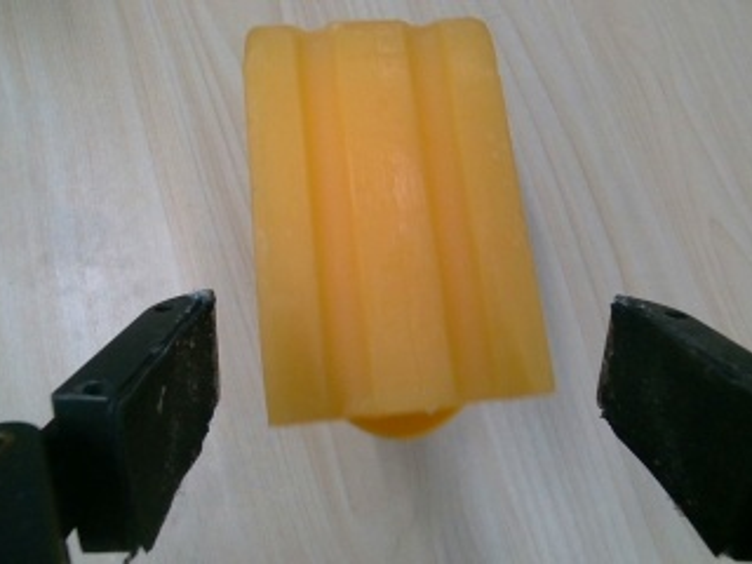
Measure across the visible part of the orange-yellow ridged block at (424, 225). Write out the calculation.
True size ≈ 6.9 cm
Edges: (254, 236), (523, 219)
Apparent size = √((523 − 254)² + (236 − 219)²) = 270 px
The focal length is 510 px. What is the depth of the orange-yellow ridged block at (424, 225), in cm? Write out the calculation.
Distance = focal length × true size ÷ apparent size = 510 × 6.9 ÷ 270 = 13.0 cm
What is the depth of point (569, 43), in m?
0.246
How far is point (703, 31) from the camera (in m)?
0.251
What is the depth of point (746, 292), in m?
0.224
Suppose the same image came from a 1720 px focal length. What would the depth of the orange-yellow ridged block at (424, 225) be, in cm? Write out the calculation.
Distance = focal length × true size ÷ apparent size = 1720 × 6.9 ÷ 270 = 44.0 cm
